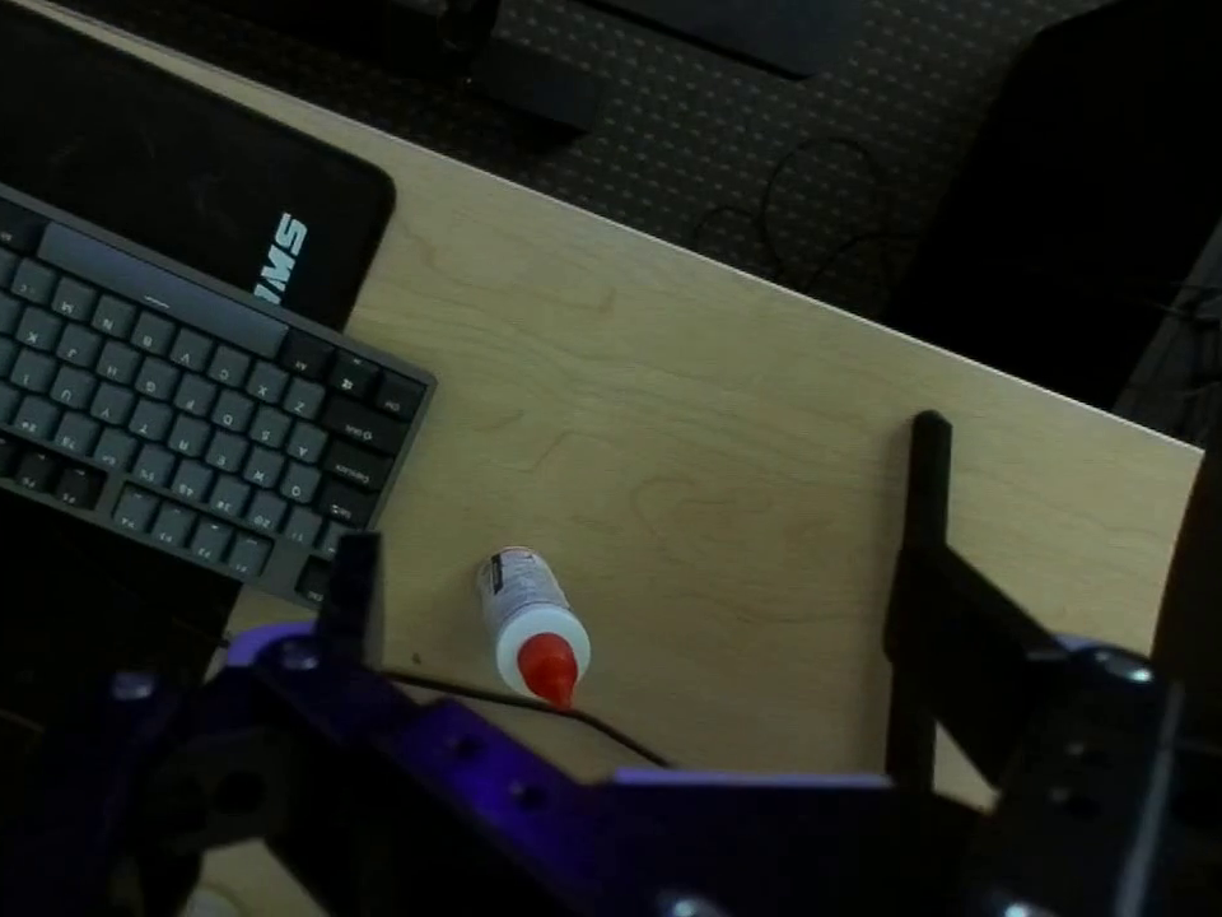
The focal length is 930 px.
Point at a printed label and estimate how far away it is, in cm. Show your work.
Position in the image: (525, 587)
Edge pixels: (481, 598), (552, 573)
Size in the image = sqrt((552 - 481)**2 + (598 - 573)**2) = 75 px
True size ~ 3.7 cm
Distance from the camera = focal length * true size / size in the image = 930 * 3.7 / 75 = 45.9 cm
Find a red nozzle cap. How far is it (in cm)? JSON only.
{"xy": [549, 666], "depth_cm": 39.0}
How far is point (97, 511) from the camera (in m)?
0.46
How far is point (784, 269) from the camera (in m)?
1.31
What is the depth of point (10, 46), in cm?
43.9
